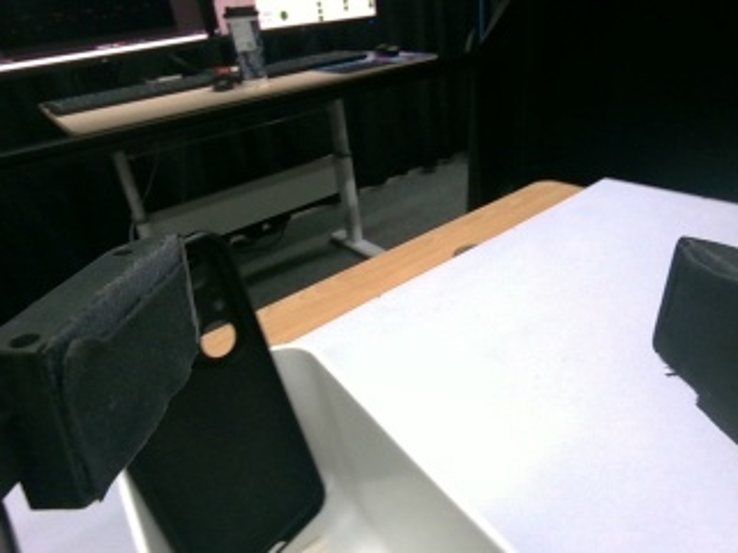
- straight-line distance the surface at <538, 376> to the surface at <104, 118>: 1122 millimeters
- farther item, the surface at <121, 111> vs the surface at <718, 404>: the surface at <121, 111>
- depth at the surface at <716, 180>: 1131 millimeters
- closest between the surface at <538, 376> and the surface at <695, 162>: the surface at <538, 376>
